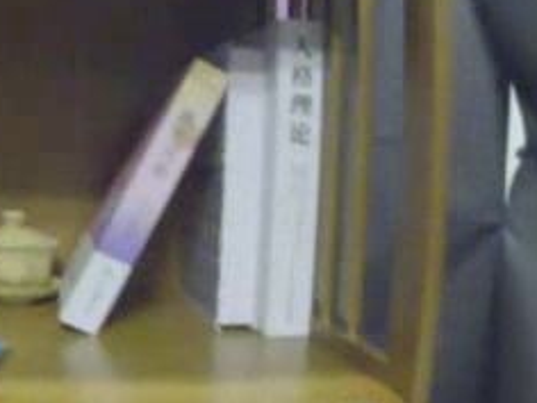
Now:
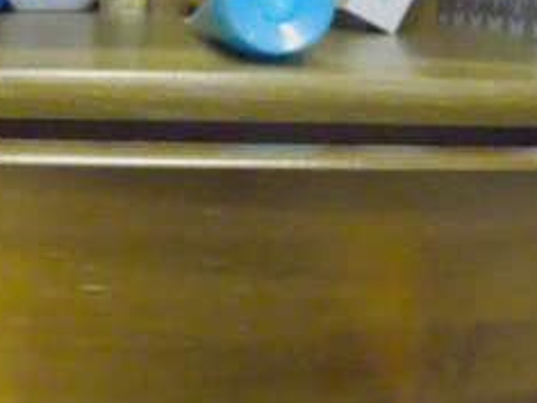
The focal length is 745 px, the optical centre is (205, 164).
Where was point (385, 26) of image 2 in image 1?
[91, 331]
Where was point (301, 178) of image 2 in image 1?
out of view
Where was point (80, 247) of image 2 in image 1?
out of view
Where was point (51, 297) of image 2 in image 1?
out of view
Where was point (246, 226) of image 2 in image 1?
out of view
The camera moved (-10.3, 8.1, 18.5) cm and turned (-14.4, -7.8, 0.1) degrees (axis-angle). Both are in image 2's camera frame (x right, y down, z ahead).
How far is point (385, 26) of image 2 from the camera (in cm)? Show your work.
Same point in image 1: (91, 331)
Lens distortion: too large to triangulate
Depth ≈ 36.1 cm
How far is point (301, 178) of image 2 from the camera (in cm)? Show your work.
Same point in image 1: out of view, so can't triangulate
Depth ≈ 13.4 cm
